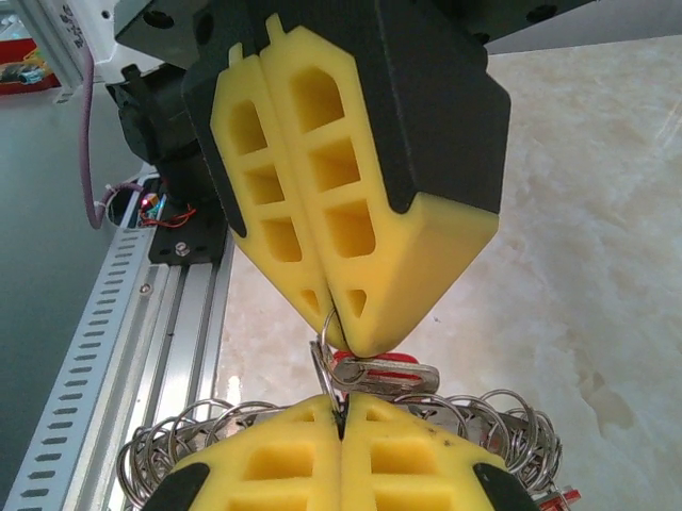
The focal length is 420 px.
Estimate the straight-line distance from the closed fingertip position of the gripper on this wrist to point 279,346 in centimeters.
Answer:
24.6

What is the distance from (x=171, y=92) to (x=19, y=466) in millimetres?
297

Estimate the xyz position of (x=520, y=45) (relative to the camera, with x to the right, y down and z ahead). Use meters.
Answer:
(0.282, -0.339, 0.654)

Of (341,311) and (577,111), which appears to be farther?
(577,111)

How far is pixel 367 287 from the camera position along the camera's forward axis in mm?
79

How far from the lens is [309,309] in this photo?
0.302 ft

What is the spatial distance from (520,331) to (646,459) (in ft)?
0.354

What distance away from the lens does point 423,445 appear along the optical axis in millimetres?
70

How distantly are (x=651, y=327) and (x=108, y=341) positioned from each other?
434 mm

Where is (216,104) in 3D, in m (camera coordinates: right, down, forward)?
(-0.026, -0.032, 0.087)

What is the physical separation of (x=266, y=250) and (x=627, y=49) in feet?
2.351

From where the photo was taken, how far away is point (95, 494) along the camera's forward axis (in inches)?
10.79

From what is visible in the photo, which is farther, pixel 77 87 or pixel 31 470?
pixel 77 87

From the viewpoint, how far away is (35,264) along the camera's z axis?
0.413 meters

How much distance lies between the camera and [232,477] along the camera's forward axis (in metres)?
0.060

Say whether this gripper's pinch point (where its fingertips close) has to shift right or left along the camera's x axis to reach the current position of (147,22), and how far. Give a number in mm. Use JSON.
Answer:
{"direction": "left", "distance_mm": 46}

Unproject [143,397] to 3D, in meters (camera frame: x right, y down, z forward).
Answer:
(-0.150, 0.104, 0.315)

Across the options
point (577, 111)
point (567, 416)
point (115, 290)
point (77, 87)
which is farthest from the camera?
point (77, 87)

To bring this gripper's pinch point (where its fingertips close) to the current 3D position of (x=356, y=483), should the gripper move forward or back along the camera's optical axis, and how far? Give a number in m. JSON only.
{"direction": "back", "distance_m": 0.035}

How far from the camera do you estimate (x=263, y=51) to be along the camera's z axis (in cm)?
7.6

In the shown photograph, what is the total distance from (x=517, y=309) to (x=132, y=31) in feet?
1.046

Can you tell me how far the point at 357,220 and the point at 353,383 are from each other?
4.3cm

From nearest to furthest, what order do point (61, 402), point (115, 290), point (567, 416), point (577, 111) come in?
point (567, 416) < point (61, 402) < point (115, 290) < point (577, 111)

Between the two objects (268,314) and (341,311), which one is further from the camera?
(268,314)

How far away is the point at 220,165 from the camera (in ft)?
0.305

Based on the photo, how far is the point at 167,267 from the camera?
396 millimetres

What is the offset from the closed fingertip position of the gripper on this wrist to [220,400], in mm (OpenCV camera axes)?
(-89, 68, 213)
